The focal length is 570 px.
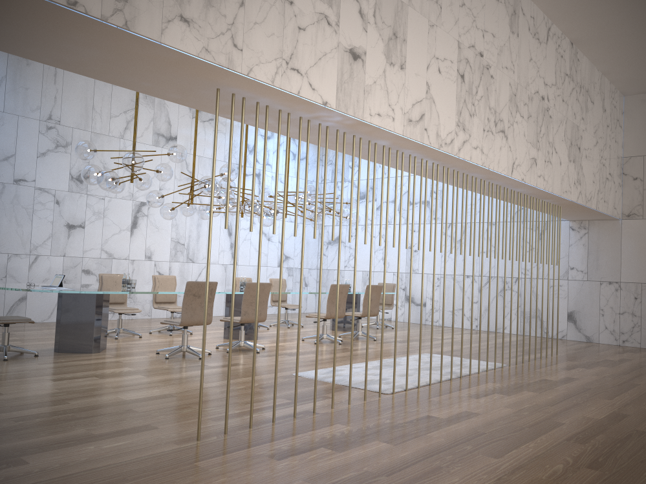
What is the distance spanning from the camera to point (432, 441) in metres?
4.17

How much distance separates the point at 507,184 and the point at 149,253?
783 centimetres

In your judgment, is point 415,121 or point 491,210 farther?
point 491,210

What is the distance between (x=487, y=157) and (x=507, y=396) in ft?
8.90

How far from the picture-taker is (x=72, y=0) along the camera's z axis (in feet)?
9.78

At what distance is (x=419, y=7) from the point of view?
5.58m

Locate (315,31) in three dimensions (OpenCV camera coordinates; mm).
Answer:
(-60, -1626, 4421)

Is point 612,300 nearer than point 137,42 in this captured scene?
No

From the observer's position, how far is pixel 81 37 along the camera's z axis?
3.37m

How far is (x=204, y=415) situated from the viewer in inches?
181

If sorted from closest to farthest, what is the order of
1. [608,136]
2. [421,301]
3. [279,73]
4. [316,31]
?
[279,73] < [316,31] < [421,301] < [608,136]

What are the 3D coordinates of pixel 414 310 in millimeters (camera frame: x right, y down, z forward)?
(2286, 1718, 14374)

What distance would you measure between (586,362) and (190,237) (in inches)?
339

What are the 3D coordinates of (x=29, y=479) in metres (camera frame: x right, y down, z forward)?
(-1.58, 1.28, 3.10)

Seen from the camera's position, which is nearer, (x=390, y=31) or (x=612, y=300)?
(x=390, y=31)

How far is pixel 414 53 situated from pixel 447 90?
0.69 m

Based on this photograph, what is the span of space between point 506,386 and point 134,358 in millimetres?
4457

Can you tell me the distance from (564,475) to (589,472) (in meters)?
0.21

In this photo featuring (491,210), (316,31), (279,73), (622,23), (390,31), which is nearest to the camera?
(279,73)

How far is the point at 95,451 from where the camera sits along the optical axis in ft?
11.8

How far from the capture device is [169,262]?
1278 cm

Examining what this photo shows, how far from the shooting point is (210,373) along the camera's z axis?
642cm

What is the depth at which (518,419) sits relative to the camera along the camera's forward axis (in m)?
4.95
